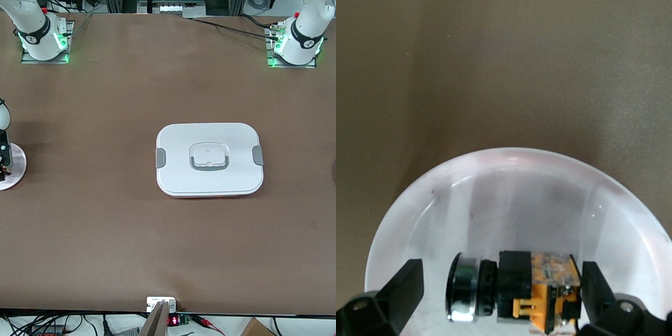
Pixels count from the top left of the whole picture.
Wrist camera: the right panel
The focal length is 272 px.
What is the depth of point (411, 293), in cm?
13.5
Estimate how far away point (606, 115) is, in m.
0.152
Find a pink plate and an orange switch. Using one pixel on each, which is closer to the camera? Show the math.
Pink plate: at (529, 182), depth ≈ 16.0 cm
Orange switch: at (522, 290), depth ≈ 13.2 cm
Compare the depths: 13.2 < 16.0
Answer: orange switch
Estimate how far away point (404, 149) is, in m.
0.174
